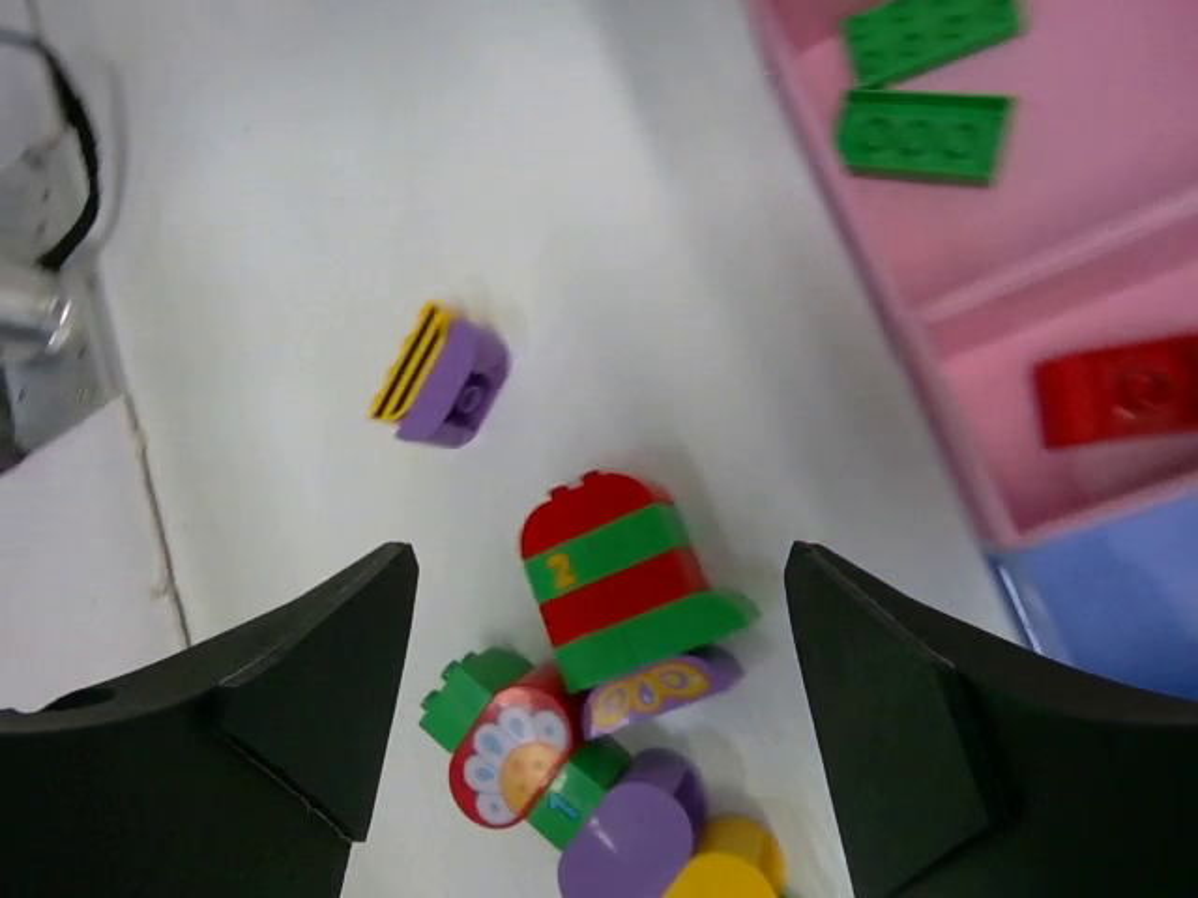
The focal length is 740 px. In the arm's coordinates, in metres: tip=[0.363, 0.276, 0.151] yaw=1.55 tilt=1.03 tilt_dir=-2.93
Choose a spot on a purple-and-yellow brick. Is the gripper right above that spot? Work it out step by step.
Purple-and-yellow brick: at (446, 380)
Going straight down, the gripper lands at: (748, 559)
Gap right in the image: about -0.129 m
Gap up in the image: about 0.081 m
Image right, in the arm's axes = (cos(yaw), sin(yaw)) = (cos(1.55), sin(1.55)) = (0.021, 1.000)
Image up, in the arm's axes = (-sin(yaw), cos(yaw)) = (-1.000, 0.021)
Move = gap right * image right + gap up * image up = -0.129 * (0.021, 1.000) + 0.081 * (-1.000, 0.021) = (-0.084, -0.127) m
Target = tip + move = (0.363, 0.276) + (-0.084, -0.127) = (0.279, 0.149) m
Length of the move = sqrt((-0.084)^2 + (-0.127)^2) = 0.152 m
Lined up (within 0.02 m)? 0.152 >= 0.02, so no
